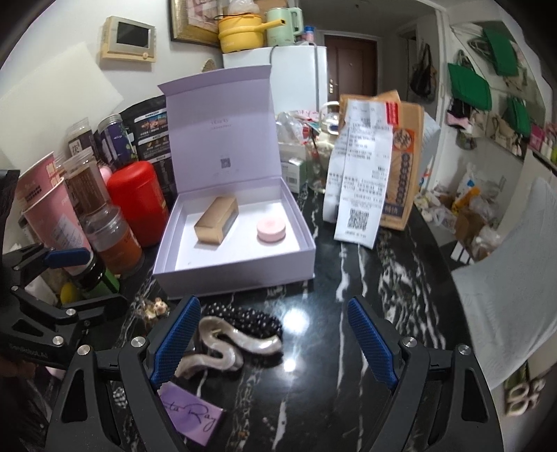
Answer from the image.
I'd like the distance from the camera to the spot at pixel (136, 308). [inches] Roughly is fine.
Estimated at 11 in.

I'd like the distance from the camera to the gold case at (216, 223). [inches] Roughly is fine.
Estimated at 14 in.

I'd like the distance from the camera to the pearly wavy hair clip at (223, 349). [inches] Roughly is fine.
Estimated at 8 in.

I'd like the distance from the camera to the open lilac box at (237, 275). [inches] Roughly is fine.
Estimated at 11 in.

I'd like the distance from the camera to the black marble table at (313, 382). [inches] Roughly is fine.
Estimated at 8 in.

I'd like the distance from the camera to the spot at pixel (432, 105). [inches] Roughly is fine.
Estimated at 51 in.

